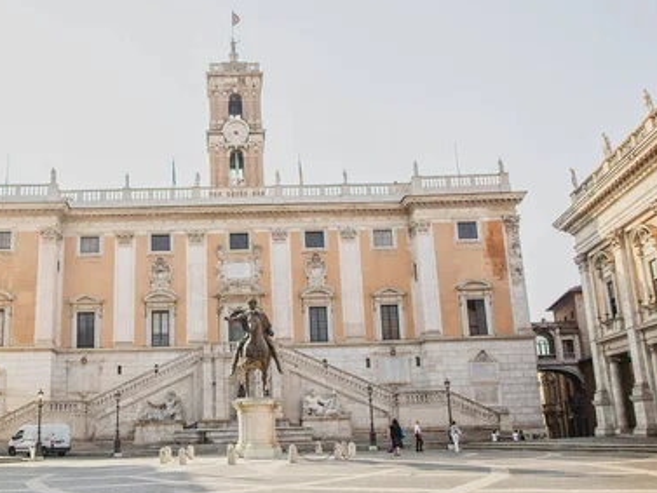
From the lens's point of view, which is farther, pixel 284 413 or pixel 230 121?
pixel 230 121

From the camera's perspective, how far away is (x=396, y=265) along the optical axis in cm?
4264

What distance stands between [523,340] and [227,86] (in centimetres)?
3038

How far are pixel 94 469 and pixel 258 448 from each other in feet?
17.9

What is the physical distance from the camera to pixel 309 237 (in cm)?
4236

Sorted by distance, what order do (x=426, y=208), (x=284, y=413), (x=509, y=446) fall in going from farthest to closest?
(x=426, y=208) > (x=284, y=413) > (x=509, y=446)

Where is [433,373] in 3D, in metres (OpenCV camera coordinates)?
(5.98, 7.39, 39.82)

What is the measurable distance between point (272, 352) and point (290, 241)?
2118 centimetres

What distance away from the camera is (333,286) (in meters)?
41.6

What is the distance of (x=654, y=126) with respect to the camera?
94.0ft

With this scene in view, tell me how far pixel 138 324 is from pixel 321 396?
39.8 feet

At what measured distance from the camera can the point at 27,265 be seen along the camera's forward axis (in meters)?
38.1

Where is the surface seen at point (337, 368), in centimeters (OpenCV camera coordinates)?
(44, 679, 3754)

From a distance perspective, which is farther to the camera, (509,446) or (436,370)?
(436,370)

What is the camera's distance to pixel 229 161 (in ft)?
171

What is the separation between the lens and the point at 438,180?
43.8m

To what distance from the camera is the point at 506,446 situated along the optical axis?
98.1 feet

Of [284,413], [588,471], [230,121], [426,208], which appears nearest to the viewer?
[588,471]

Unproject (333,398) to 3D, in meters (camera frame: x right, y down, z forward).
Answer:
(0.23, 7.81, 34.71)

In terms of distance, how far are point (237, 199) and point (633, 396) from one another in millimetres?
23855

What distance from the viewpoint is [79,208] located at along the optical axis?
4036 centimetres

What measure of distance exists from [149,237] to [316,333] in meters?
11.9

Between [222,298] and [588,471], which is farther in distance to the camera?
[222,298]
